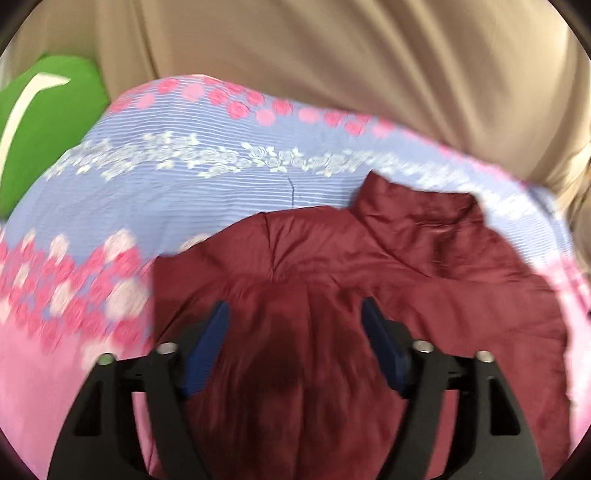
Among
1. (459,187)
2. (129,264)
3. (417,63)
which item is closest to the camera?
(129,264)

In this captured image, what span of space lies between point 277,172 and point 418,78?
29.5cm

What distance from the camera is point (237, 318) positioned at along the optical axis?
0.17 meters

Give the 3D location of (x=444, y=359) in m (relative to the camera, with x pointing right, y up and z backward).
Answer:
(0.053, -0.042, -0.062)

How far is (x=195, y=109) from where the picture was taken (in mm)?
290

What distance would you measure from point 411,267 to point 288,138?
0.822 ft

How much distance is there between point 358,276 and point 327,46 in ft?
1.08

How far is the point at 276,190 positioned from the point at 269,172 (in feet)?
0.10

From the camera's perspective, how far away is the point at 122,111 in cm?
26.3

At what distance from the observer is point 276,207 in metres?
0.26

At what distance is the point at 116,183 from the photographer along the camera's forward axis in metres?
0.23

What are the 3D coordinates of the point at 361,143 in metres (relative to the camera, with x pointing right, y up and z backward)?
(0.111, 0.161, -0.354)

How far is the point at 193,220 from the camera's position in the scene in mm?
230

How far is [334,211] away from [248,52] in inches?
11.05

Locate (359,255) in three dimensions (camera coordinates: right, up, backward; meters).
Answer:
(0.067, -0.016, -0.235)

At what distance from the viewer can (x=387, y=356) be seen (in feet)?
0.25

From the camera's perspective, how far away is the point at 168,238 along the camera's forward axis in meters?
0.21

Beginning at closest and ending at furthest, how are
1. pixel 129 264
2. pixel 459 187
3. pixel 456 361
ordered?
pixel 456 361, pixel 129 264, pixel 459 187

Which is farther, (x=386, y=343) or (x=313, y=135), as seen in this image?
(x=313, y=135)

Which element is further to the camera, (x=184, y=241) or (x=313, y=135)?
(x=313, y=135)

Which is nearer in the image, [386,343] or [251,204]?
[386,343]

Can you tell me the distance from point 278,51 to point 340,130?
0.17 metres

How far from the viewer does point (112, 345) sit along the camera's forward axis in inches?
5.54
